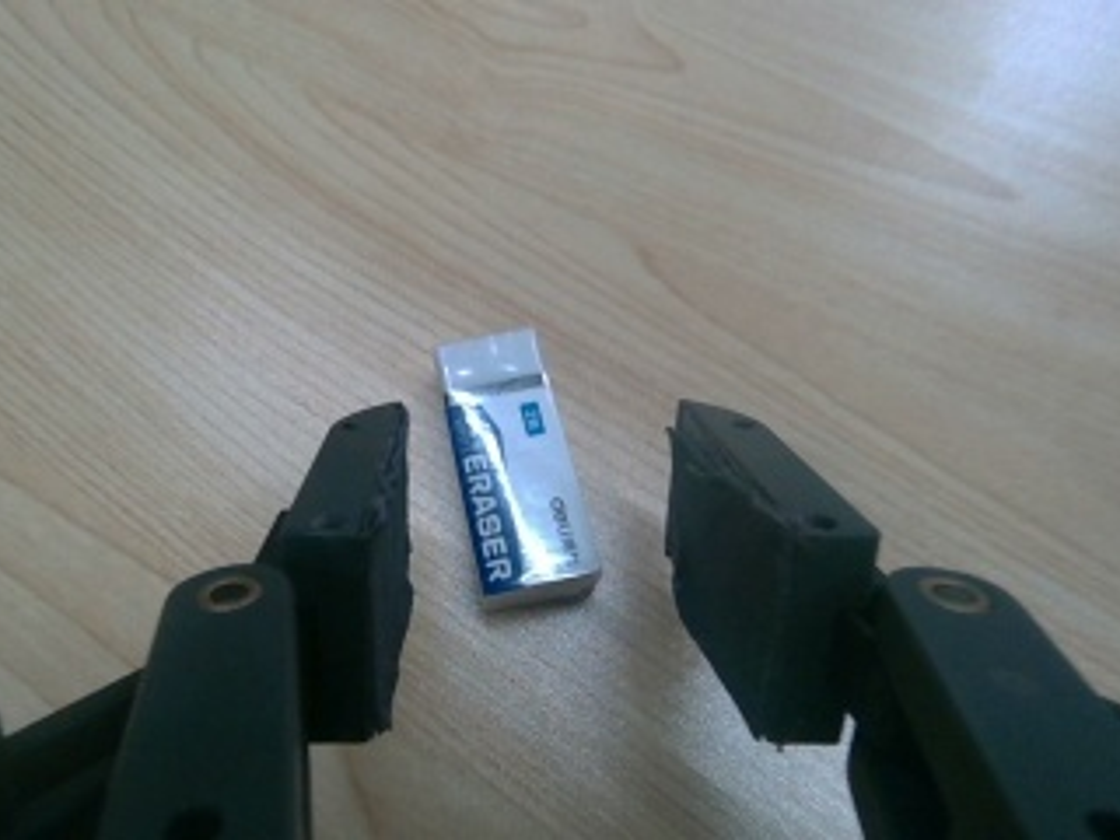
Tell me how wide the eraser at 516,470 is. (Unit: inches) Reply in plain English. The eraser at 516,470 measures 0.7 inches across.
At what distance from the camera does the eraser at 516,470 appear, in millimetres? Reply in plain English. In camera coordinates, the eraser at 516,470 has a depth of 118 millimetres.
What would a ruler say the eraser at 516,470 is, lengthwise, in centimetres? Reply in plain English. End to end, the eraser at 516,470 spans about 4.3 centimetres.
